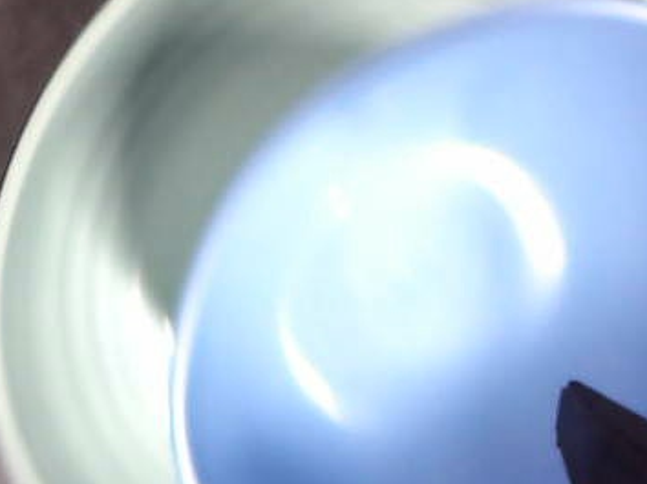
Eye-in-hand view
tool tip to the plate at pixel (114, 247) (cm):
7.2
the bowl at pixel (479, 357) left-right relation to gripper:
right
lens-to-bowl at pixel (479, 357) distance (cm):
21.0
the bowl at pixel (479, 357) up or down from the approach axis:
down
